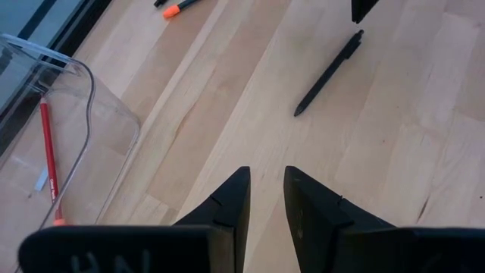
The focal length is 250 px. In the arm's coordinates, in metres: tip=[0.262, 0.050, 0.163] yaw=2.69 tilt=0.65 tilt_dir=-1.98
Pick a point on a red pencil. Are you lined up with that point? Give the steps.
Red pencil: pixel (57, 219)
Where the gripper would land if it went straight down: (260, 202)
Offset right in the picture ≈ -0.233 m
Offset up in the picture ≈ -0.019 m
Picture right, in the arm's axes = (cos(yaw), sin(yaw)) = (cos(2.69), sin(2.69)) = (-0.900, 0.436)
Picture up, in the arm's axes = (-sin(yaw), cos(yaw)) = (-0.436, -0.900)
Move = offset right · picture right + offset up · picture up = -0.233 · (-0.900, 0.436) + (-0.019) · (-0.436, -0.900) = (0.218, -0.084) m
Goal = tip + move = (0.262, 0.050) + (0.218, -0.084) = (0.480, -0.034) m
Length of the move = √(0.218² + (-0.084)²) = 0.234 m
Lined up (within 0.02 m)? 0.234 ≥ 0.02, so no
